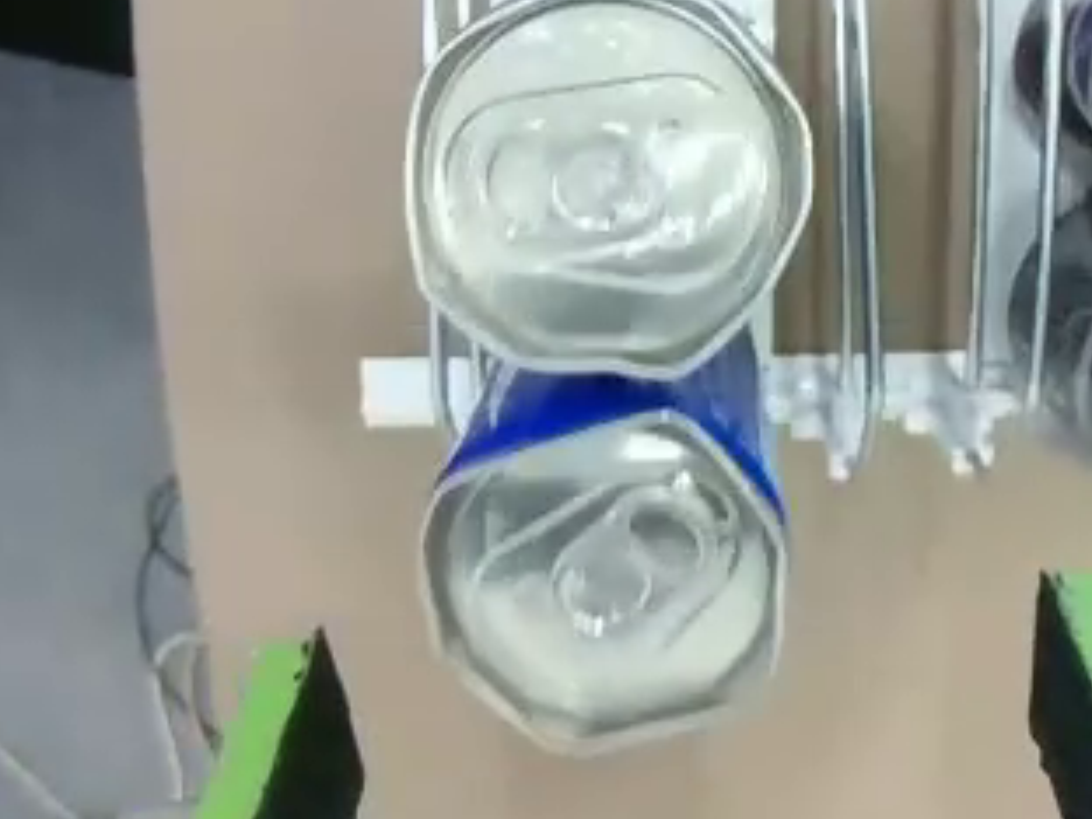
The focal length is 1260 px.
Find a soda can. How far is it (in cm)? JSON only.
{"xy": [610, 138], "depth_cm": 15.3}
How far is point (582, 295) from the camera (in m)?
0.156
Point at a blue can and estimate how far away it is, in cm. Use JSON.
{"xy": [603, 540], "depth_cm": 16.3}
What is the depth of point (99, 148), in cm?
121.2
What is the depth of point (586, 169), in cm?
15.4
